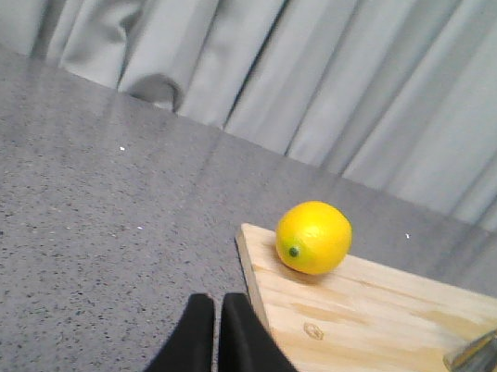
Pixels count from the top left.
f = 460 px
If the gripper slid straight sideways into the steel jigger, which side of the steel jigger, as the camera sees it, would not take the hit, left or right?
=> Right
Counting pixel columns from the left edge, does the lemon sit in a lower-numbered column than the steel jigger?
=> Yes
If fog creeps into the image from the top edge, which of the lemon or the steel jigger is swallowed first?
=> The lemon
